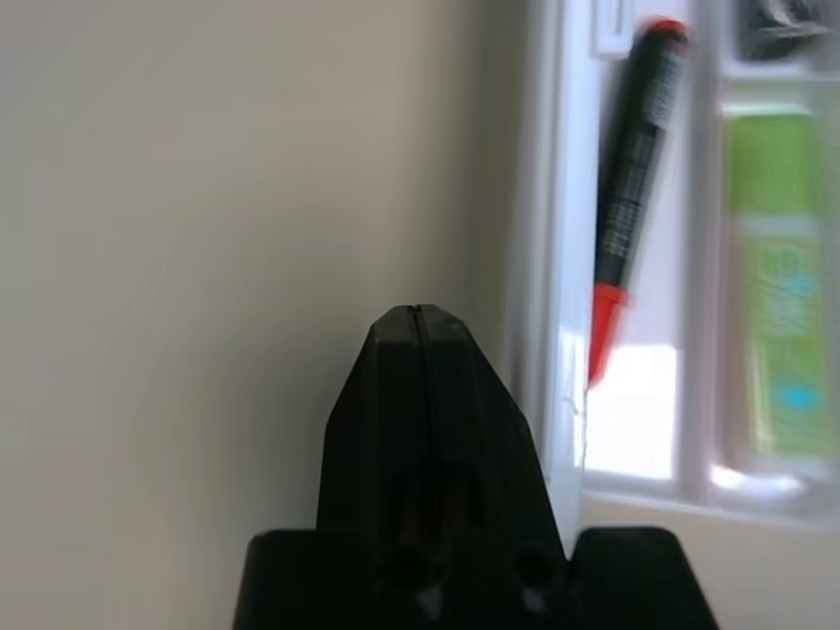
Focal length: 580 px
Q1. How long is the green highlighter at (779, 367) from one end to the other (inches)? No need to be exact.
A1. 4 in.

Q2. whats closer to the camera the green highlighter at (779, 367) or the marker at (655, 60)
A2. The green highlighter.

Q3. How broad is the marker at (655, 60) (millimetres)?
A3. 15 mm.

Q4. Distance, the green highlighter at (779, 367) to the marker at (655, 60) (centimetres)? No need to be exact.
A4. 11 cm.

